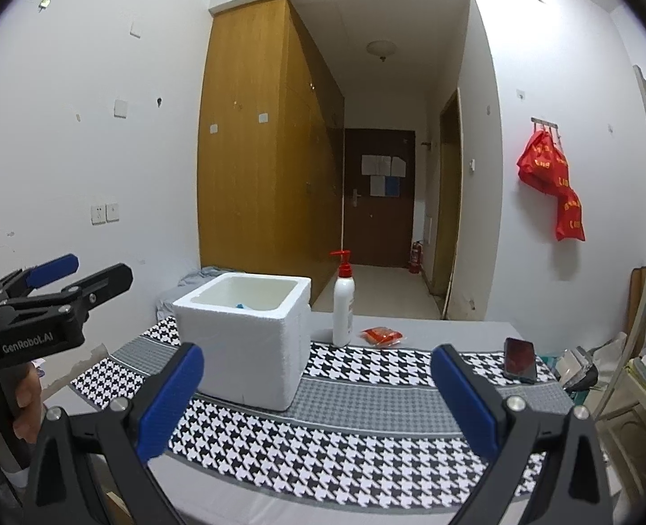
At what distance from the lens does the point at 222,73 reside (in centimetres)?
144.4

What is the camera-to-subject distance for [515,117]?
3.476 feet

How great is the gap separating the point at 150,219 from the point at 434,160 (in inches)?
119.97

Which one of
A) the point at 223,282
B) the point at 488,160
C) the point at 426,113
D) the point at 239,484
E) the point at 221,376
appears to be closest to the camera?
the point at 239,484

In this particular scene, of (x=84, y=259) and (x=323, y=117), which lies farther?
(x=323, y=117)

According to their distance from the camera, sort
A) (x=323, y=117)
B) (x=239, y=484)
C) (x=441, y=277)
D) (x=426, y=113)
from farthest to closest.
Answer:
(x=426, y=113), (x=441, y=277), (x=323, y=117), (x=239, y=484)

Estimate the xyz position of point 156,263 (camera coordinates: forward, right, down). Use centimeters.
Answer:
(137.0, -95.4, 0.5)

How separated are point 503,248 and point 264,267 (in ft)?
4.678

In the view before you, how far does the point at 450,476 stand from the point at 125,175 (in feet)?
5.192

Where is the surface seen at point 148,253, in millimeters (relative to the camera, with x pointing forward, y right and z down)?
(1298, -966, -50)

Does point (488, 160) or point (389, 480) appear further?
point (488, 160)

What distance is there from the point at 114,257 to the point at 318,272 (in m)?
1.995

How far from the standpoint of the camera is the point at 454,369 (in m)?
0.090

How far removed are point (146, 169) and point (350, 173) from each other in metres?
3.132

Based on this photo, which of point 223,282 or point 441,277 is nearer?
point 223,282

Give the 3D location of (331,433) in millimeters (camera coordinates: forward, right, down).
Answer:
(326, 13, 236)

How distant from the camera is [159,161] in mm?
1284

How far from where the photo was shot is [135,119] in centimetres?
103.7

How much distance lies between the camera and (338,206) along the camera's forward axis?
3758mm

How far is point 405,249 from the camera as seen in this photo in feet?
13.078

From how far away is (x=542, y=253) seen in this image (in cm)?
118.7

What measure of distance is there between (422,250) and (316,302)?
1.902m

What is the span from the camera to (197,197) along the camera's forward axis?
1.693 meters
